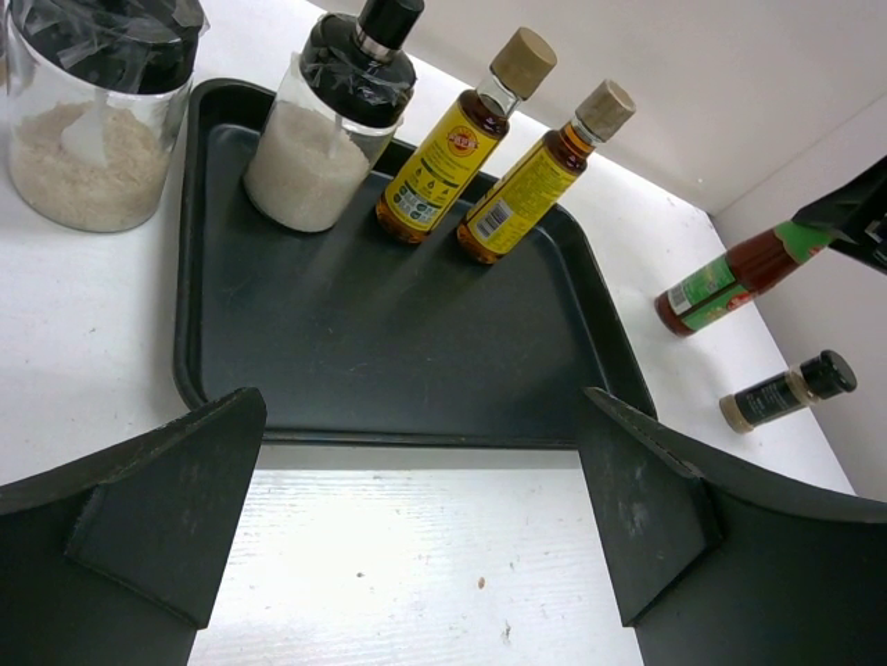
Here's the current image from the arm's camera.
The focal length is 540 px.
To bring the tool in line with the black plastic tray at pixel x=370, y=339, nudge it left.
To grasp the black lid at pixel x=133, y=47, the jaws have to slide left.
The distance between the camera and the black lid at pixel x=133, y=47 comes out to 19.2 centimetres.
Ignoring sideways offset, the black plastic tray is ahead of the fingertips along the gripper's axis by 12.4 centimetres.
